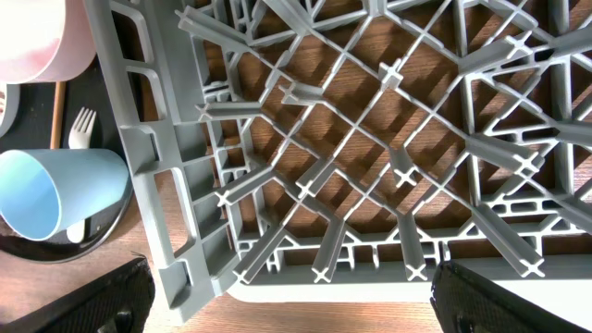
Compared with the jaws, is the pale pink bowl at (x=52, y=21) on the left or the right?
Left.
I need the approach-axis distance from the fingertips to the pale pink bowl.
25.8 cm.
How much up or down, in end-effector terms, separates the jaws' aim from the pale pink bowl?
Up by 7.9 cm.
